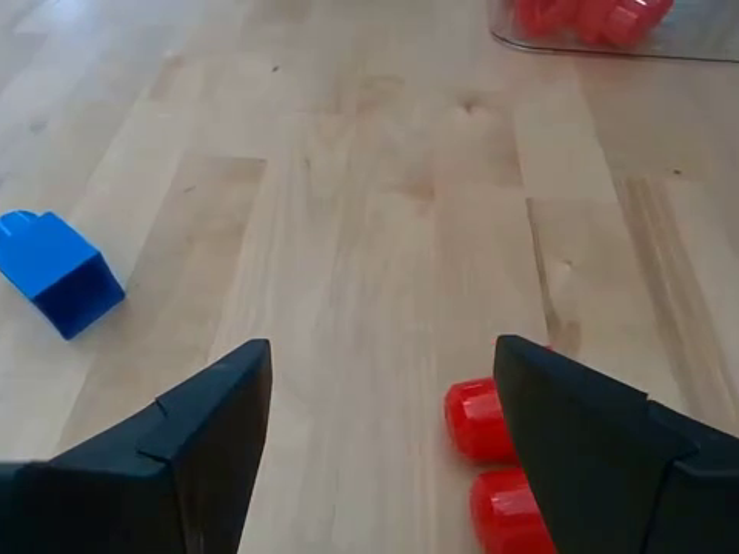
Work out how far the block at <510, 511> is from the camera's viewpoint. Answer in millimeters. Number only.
148
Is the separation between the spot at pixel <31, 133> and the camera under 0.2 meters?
No.
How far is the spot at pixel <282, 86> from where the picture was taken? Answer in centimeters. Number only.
32.4
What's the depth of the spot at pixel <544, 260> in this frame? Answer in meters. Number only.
0.241
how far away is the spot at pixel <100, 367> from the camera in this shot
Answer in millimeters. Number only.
197
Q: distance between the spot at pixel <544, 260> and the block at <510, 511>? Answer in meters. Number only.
0.127
